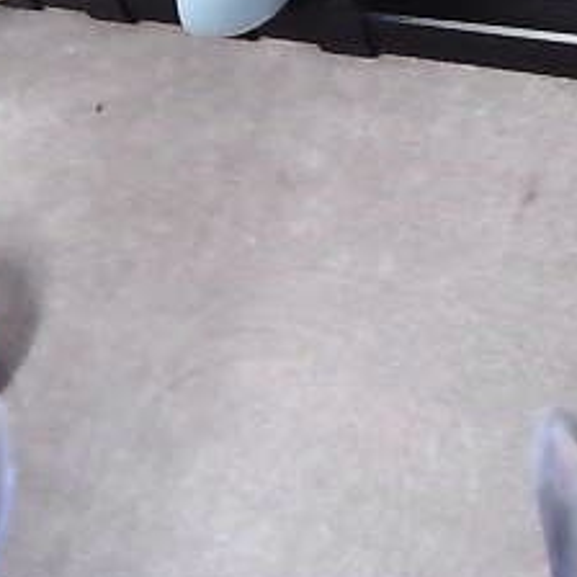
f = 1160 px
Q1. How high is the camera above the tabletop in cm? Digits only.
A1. 36.4

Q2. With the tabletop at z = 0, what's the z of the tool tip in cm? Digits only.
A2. 24.3

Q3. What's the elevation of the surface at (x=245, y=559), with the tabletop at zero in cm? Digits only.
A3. 0.0

